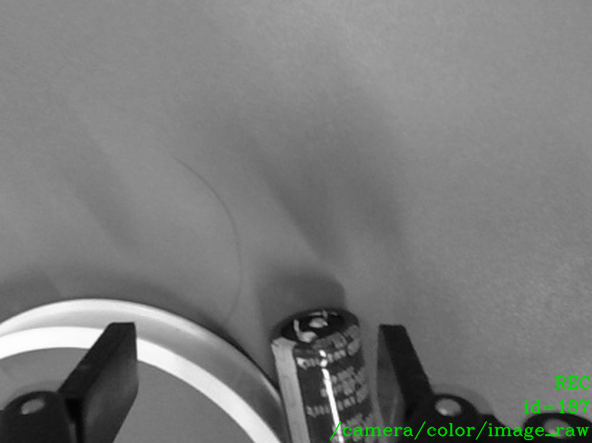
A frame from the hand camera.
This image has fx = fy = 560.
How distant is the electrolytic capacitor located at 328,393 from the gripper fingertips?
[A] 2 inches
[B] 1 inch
B
